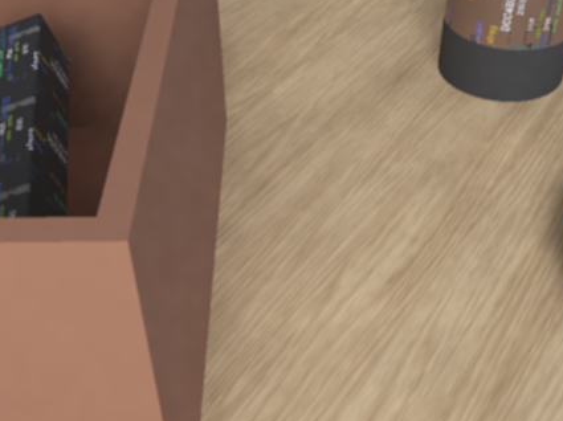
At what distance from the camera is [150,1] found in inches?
18.82

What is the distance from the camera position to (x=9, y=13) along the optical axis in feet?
1.584

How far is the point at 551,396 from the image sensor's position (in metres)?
0.373

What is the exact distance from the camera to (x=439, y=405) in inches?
14.57

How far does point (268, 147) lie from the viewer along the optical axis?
0.521 metres

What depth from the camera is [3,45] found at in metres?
0.395
